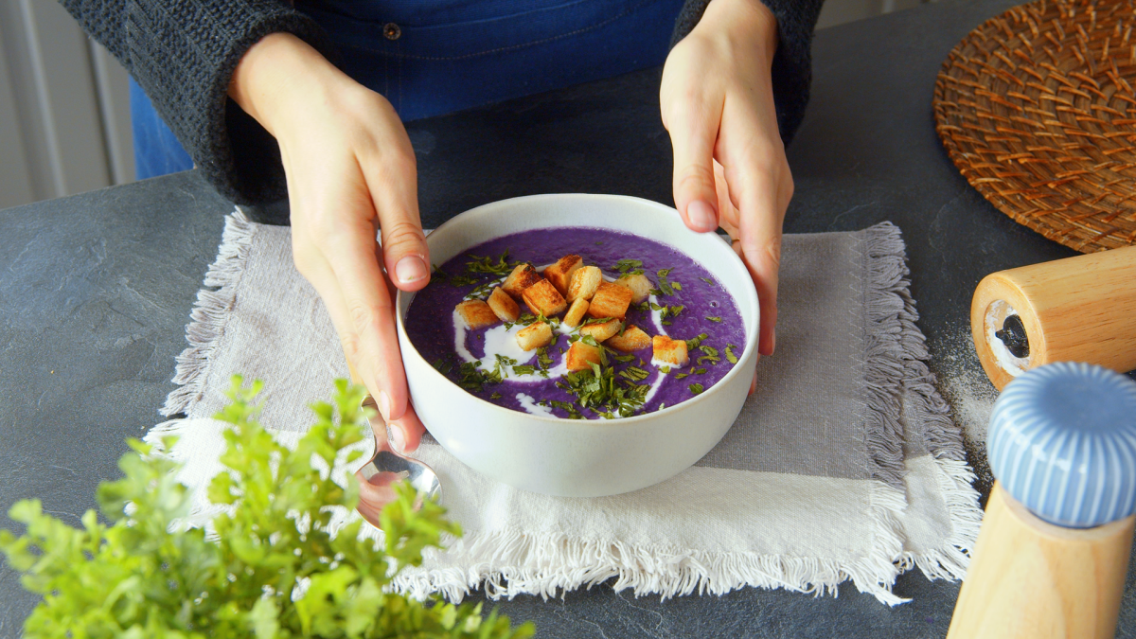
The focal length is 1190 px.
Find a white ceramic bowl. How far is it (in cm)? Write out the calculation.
Pixel: (581, 440)
Edge pixels: (472, 468), (718, 239)
Size in pixels = sqrt((718 - 472)^2 + (468 - 239)^2) = 336 px
Actual size: about 14.7 cm
Depth = focal length * actual size / size in pixels = 1190 * 14.7 / 336 = 52.1 cm
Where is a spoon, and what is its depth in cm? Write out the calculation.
Pixel: (391, 473)
Edge pixels: (367, 396), (415, 508)
Size in pixels = sqrt((415 - 367)^2 + (508 - 396)^2) = 122 px
Actual size: about 5.7 cm
Depth = focal length * actual size / size in pixels = 1190 * 5.7 / 122 = 55.6 cm
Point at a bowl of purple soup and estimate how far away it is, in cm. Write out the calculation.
Pixel: (550, 379)
Edge pixels: (399, 341), (754, 345)
Size in pixels = sqrt((754 - 399)^2 + (345 - 341)^2) = 355 px
Actual size: about 16.5 cm
Depth = focal length * actual size / size in pixels = 1190 * 16.5 / 355 = 55.3 cm
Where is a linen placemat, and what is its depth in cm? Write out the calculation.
Pixel: (692, 529)
Edge pixels: (169, 398), (970, 478)
Size in pixels = sqrt((970 - 169)^2 + (478 - 398)^2) = 805 px
Actual size: about 38.8 cm
Depth = focal length * actual size / size in pixels = 1190 * 38.8 / 805 = 57.4 cm
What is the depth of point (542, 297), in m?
0.570
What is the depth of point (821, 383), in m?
0.615
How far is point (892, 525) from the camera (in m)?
0.544
